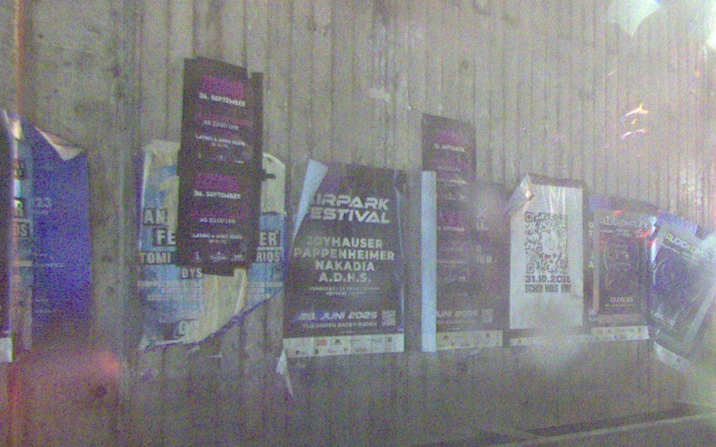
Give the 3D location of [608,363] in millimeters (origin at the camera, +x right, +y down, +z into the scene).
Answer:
(1510, 806, 3585)

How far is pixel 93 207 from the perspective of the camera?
8.12 ft

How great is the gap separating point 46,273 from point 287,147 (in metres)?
1.04

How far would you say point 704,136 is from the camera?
414 cm

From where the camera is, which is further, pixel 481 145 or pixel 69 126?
pixel 481 145

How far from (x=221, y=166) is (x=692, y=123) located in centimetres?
319

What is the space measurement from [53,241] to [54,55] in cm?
65

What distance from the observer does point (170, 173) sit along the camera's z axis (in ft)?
8.33

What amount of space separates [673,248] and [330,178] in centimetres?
225

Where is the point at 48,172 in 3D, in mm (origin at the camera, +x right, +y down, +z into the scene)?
(-1123, -172, 2453)

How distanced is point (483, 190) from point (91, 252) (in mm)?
1850

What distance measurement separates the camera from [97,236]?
2.47m

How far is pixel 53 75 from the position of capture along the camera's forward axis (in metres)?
2.45

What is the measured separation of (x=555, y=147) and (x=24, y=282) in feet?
8.71

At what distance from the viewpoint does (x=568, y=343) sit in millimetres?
3467

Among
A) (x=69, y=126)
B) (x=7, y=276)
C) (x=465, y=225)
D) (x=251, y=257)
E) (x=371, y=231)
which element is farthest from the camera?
(x=465, y=225)

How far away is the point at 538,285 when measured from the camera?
11.1 feet

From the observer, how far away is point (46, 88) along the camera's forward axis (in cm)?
243

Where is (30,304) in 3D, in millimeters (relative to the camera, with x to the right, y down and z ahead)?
(-1160, 287, 2354)

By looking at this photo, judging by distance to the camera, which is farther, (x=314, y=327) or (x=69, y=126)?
(x=314, y=327)

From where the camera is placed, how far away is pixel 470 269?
10.4ft

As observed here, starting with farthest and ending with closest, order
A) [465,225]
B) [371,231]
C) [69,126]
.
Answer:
[465,225]
[371,231]
[69,126]

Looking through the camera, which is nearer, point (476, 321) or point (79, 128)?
point (79, 128)
